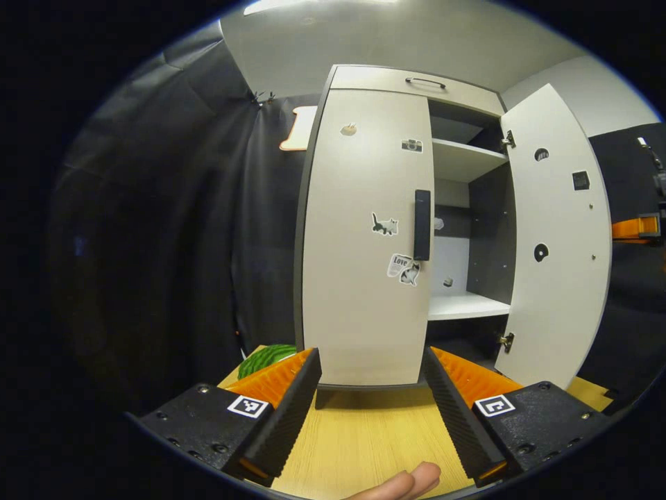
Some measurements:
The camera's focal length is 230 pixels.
I'd like to know which is nearer the camera: the spot at (x=343, y=403) or the spot at (x=369, y=181).
The spot at (x=369, y=181) is closer to the camera.
Say which is nearer to the lens: the spot at (x=454, y=187) or the spot at (x=447, y=144).
That's the spot at (x=447, y=144).
What depth does the camera see the spot at (x=333, y=391) at?
54 centimetres or so.
The spot at (x=333, y=391) and the spot at (x=187, y=185): distance?
About 83 centimetres apart.
